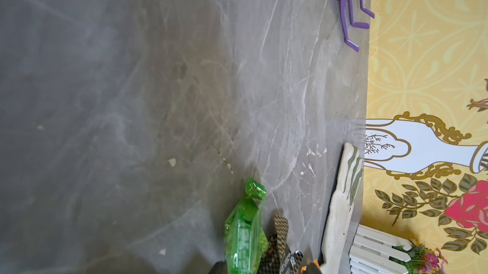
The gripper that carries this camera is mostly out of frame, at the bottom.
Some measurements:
Is the green packet at pixel (246, 243) left or right of the robot hand? Answer: left
How far away along the pointing direction is the green packet at pixel (246, 243) from the gripper fingertips in millimeters? No need to be exact. Answer: 28 mm
